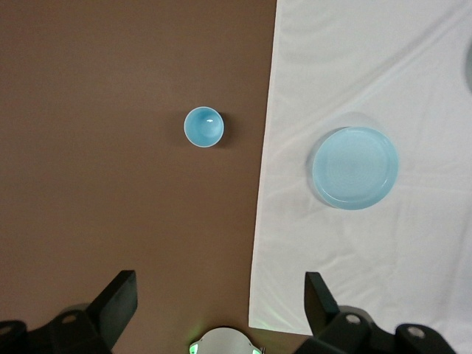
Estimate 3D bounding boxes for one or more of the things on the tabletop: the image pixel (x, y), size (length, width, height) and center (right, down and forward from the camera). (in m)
- light blue cup: [203, 127], [0.081, 0.078, 0.029], [-0.066, -0.105, 0.609] m

